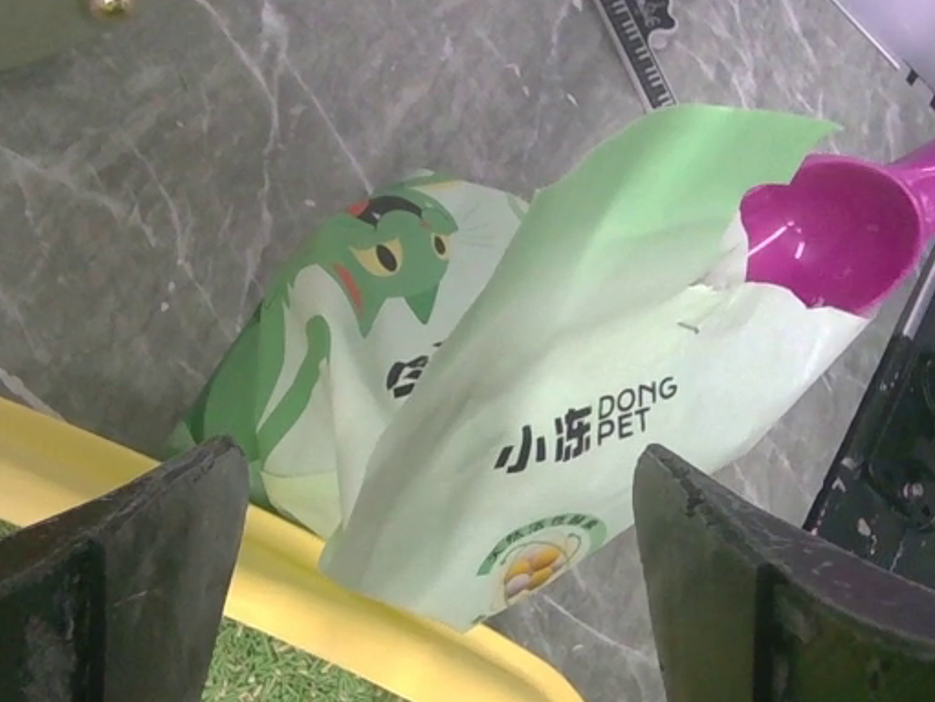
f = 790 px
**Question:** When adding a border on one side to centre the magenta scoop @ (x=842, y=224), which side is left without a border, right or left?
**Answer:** left

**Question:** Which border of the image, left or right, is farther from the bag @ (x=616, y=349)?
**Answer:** left

